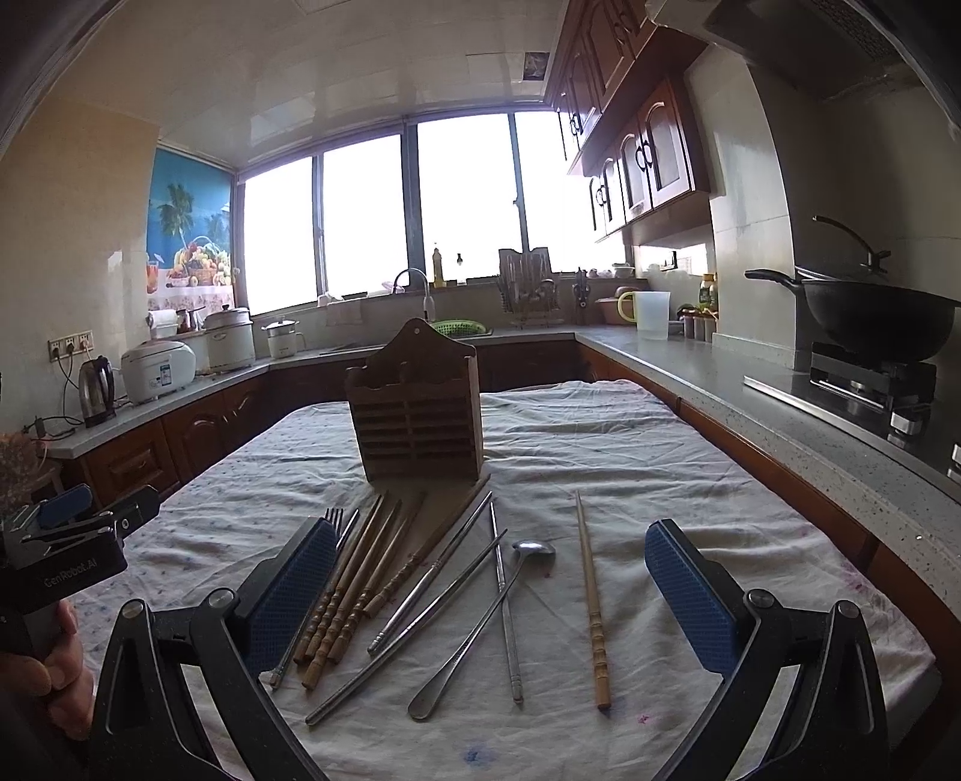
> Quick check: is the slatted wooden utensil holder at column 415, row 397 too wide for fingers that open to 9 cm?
yes
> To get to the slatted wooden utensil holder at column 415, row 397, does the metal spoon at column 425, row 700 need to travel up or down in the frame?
up
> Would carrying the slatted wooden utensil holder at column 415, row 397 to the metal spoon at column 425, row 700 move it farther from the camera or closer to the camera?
closer
